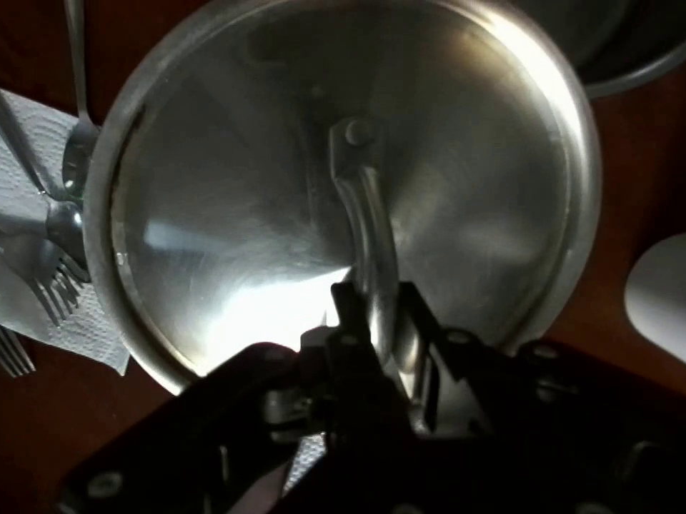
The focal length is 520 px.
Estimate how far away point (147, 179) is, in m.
0.178
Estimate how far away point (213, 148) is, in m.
0.176
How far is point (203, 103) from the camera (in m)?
0.172
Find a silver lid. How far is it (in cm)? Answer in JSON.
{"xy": [278, 199], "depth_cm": 17.9}
